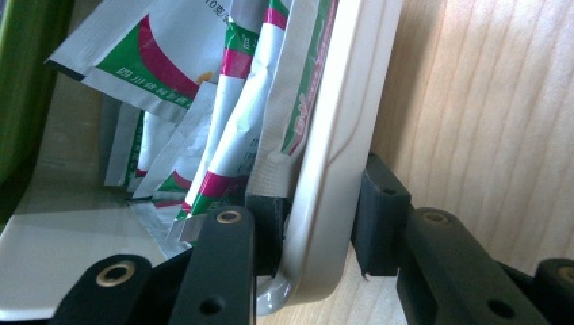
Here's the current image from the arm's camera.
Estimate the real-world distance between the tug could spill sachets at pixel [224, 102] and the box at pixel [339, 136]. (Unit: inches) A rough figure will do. Best guess: 2 inches.
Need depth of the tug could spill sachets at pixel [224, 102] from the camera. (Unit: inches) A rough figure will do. 4 inches, roughly.
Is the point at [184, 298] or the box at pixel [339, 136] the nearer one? The point at [184, 298] is nearer.
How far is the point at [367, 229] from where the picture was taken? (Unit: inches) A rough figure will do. Approximately 3 inches.
